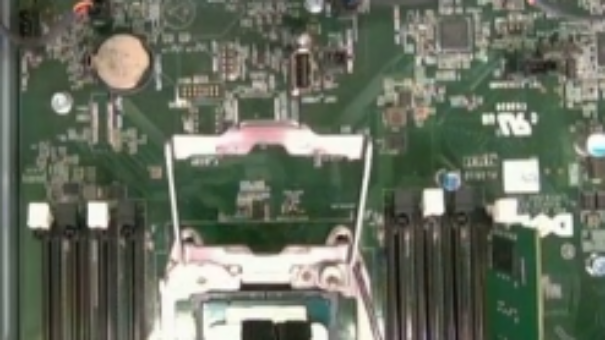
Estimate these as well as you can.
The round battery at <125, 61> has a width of 2.1cm.
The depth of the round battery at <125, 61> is 23.1cm.
